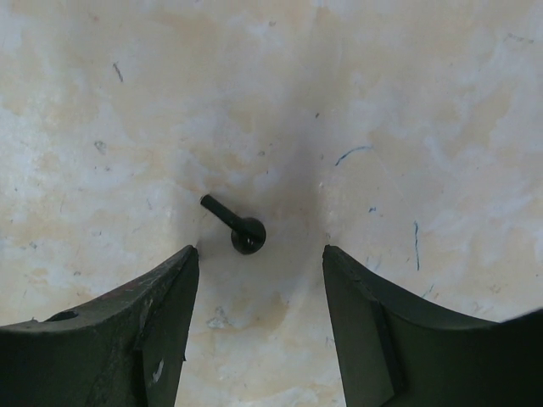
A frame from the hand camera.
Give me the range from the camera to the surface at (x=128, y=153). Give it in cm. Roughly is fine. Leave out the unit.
14
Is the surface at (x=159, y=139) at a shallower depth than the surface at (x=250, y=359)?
yes
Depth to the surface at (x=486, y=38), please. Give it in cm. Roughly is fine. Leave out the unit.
14
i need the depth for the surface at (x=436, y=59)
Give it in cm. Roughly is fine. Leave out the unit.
14
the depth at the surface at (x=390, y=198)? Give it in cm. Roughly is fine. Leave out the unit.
15
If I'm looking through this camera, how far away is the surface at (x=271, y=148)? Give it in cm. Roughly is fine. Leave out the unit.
14
